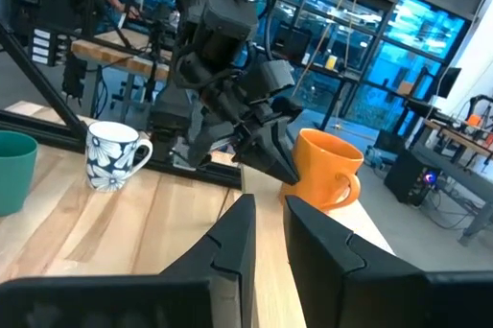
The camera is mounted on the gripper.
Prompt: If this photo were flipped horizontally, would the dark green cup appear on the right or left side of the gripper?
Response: Right.

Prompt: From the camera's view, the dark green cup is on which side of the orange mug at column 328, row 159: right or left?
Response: Left.

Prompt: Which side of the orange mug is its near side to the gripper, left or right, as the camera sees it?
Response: Left.

